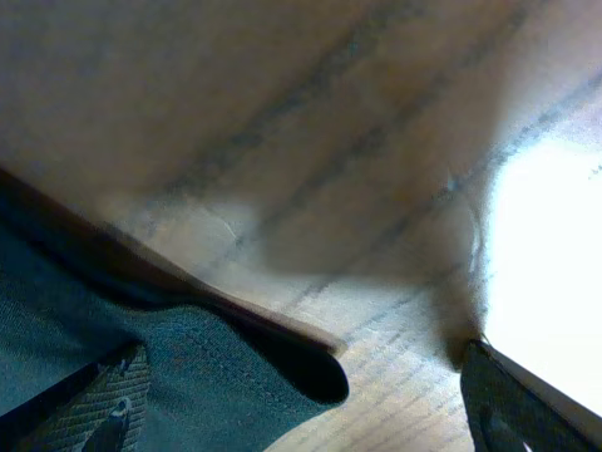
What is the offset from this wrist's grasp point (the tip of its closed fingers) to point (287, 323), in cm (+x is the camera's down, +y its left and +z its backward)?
(-1.3, 0.3, 0.6)

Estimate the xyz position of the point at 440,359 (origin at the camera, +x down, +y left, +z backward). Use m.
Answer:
(0.031, -0.033, -0.094)

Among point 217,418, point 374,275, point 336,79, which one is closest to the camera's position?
point 336,79

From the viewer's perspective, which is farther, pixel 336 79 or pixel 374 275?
pixel 374 275

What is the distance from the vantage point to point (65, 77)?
0.061m

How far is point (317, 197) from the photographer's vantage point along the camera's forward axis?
0.234 feet

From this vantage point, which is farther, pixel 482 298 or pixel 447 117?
pixel 482 298

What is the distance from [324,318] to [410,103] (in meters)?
0.048

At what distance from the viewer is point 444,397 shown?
0.335ft

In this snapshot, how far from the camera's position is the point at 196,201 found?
2.86 inches

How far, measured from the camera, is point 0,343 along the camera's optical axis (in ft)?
0.308

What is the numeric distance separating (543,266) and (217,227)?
0.063m

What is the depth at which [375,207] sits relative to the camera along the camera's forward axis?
72 millimetres

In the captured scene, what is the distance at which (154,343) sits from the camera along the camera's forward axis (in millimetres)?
90

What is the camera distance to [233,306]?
0.285 feet

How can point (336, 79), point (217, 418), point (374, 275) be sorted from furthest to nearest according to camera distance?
1. point (217, 418)
2. point (374, 275)
3. point (336, 79)

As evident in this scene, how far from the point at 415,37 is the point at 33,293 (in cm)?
8.6

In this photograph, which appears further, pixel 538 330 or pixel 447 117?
pixel 538 330

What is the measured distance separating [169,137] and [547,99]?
0.059m

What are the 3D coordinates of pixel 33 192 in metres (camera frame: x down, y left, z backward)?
(-0.006, 0.048, -0.073)

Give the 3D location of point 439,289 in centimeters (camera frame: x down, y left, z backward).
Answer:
(1.3, -2.8, -8.2)

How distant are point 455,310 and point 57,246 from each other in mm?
81

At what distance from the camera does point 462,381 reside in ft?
0.306

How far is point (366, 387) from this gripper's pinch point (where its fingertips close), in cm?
1.8

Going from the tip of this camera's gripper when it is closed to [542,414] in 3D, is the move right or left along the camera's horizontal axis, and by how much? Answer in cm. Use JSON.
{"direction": "right", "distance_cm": 3.8}

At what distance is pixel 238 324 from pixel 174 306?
0.014 m
